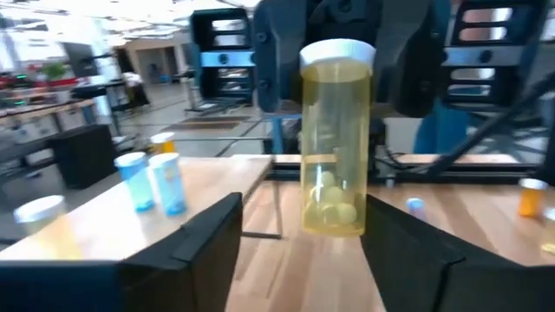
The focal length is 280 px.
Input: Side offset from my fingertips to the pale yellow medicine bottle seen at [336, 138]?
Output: Right by 0.4in
